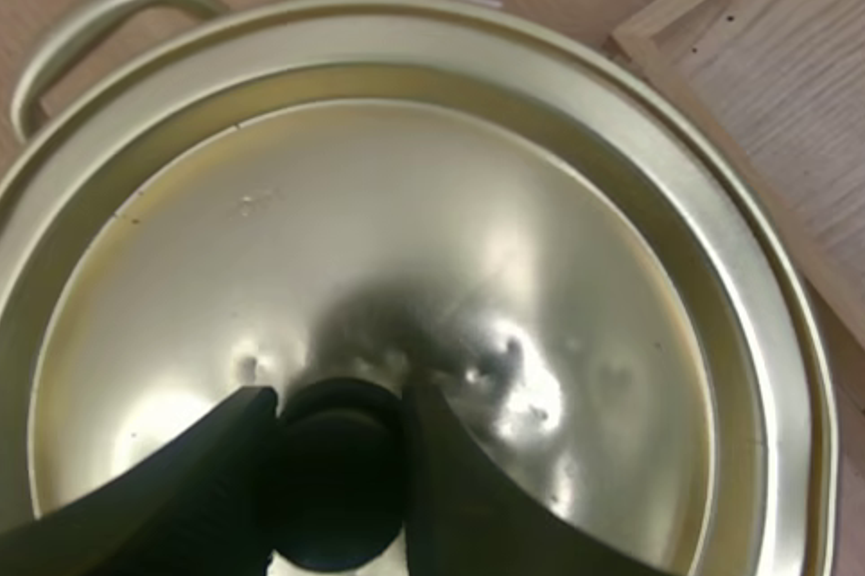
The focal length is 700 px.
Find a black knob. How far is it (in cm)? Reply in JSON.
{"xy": [334, 490], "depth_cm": 10.9}
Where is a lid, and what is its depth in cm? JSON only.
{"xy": [546, 293], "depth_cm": 13.8}
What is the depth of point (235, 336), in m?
0.142
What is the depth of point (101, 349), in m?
0.143
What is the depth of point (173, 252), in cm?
14.4
